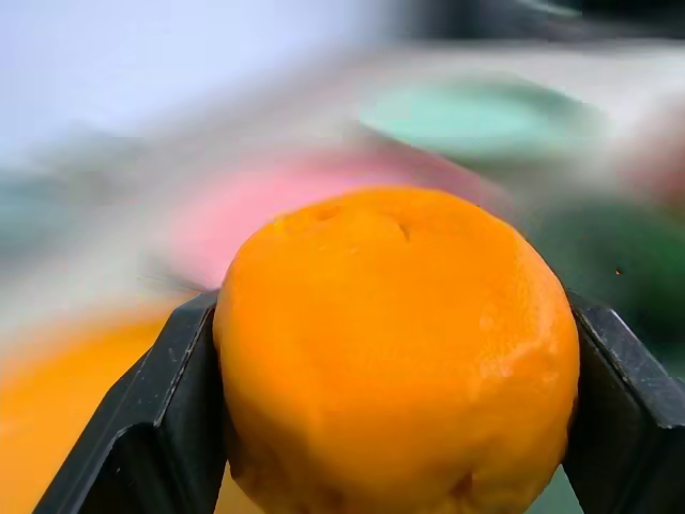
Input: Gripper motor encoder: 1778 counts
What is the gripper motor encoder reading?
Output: 1778 counts
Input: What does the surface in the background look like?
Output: Pale, whitish-grey and blurry
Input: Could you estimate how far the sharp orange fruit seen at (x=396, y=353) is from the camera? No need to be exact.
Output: Around 6 cm
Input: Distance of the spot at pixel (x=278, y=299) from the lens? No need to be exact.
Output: Around 6 cm
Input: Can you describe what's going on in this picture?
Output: A round orange object, which looks like a fruit, is held between two black gripper jaws. Behind it are blurry pink, green and orange shapes on a pale surface. The background is too out of focus to tell what those things are.
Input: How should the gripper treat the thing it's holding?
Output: Hold it gently, without squeezing hard
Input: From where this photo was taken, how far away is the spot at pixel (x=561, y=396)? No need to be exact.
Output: Around 6 cm
